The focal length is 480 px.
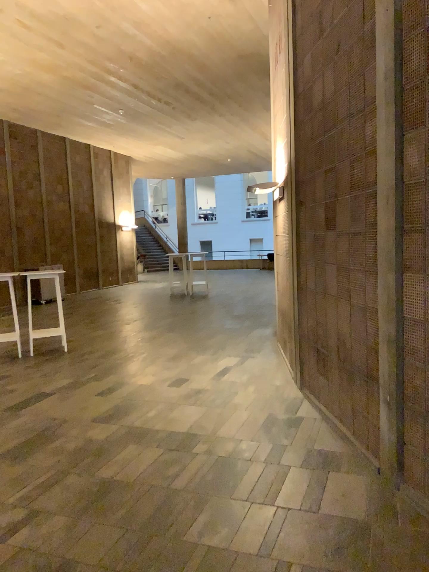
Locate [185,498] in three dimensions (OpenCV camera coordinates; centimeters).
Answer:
(-18, 129, 287)

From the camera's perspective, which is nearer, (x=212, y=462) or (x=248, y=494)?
(x=248, y=494)

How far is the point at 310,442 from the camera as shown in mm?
3568

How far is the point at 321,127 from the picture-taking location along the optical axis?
3.81 m

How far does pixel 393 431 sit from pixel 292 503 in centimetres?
73

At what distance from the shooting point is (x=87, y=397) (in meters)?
4.71

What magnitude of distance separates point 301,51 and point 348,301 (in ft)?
7.60

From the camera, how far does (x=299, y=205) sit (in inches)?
178

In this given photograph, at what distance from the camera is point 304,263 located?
4496mm

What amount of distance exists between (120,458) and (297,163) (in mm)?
2975

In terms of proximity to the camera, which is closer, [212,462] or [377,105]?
[377,105]

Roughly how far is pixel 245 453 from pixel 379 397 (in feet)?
3.51

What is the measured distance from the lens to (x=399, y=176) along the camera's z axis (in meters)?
2.65

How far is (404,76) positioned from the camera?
256 centimetres

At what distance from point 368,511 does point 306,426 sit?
48.1 inches

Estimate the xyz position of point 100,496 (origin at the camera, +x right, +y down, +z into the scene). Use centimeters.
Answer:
(-70, 129, 292)

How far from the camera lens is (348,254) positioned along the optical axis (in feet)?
11.1

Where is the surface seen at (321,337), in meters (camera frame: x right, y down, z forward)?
(0.91, 0.45, 4.06)

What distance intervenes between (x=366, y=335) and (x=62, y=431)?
254 centimetres

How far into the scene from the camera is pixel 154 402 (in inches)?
178
